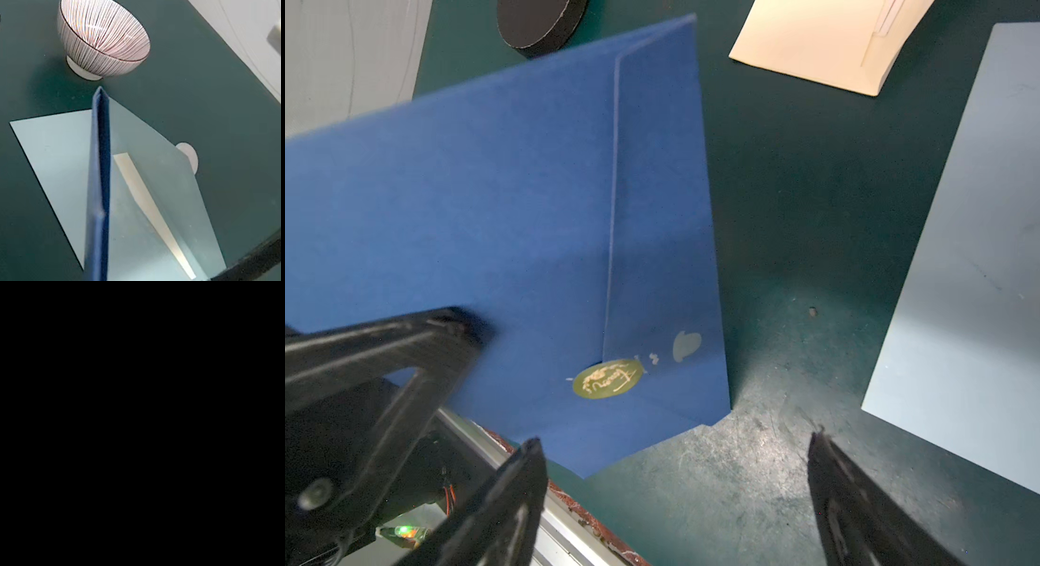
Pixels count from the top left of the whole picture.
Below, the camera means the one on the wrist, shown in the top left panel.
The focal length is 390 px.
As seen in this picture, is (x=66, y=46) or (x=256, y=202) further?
(x=256, y=202)

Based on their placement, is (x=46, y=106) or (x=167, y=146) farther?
(x=167, y=146)

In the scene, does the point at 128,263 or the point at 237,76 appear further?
the point at 237,76

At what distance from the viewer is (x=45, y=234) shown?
302mm

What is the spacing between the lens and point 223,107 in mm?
550

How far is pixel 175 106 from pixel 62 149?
18.0 centimetres

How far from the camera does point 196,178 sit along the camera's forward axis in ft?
1.492

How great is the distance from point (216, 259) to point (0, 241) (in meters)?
0.242

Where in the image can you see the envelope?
[98, 208]

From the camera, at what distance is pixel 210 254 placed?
423mm

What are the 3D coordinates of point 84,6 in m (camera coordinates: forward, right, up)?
(0.442, -0.065, 0.142)

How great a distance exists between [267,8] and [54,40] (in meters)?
0.500

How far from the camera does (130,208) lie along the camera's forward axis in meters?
0.368

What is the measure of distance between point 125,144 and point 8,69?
13.3 centimetres

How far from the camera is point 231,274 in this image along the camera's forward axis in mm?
176

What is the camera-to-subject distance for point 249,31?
30.83 inches

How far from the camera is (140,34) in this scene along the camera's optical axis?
0.471m

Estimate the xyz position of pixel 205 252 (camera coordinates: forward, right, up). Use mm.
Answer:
(420, 66, -110)
